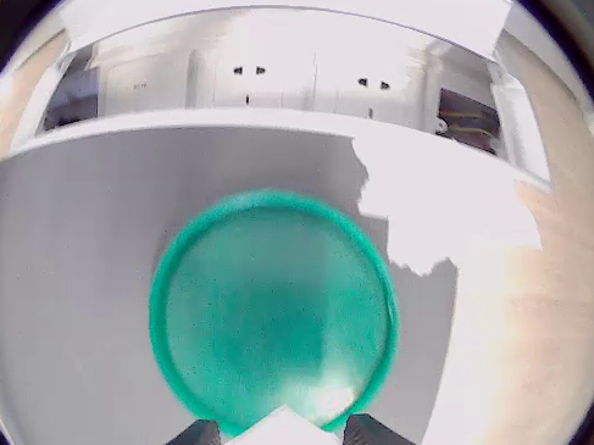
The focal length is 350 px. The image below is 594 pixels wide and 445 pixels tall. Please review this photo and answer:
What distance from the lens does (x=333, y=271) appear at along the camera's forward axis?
0.364 feet

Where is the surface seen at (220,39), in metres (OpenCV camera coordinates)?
(-0.055, -0.138, 0.207)

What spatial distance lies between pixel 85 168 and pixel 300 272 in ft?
0.34

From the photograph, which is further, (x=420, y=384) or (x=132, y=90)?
(x=132, y=90)

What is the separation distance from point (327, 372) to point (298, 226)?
1.95 inches

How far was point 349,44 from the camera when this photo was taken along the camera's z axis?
0.20 m

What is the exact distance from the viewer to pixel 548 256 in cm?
11.5

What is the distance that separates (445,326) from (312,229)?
60 millimetres

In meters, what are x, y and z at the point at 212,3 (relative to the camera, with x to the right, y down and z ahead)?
(-0.049, -0.134, 0.146)

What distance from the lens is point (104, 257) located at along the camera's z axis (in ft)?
0.37

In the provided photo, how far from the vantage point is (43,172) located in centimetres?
12.1

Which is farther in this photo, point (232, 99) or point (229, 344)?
point (232, 99)

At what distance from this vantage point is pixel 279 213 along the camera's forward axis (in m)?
0.11

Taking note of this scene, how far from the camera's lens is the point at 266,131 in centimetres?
12.2

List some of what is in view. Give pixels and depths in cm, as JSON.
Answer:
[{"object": "lid", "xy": [272, 313], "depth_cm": 10.9}]

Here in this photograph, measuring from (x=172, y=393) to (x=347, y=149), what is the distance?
110mm

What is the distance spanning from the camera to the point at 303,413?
0.338 ft
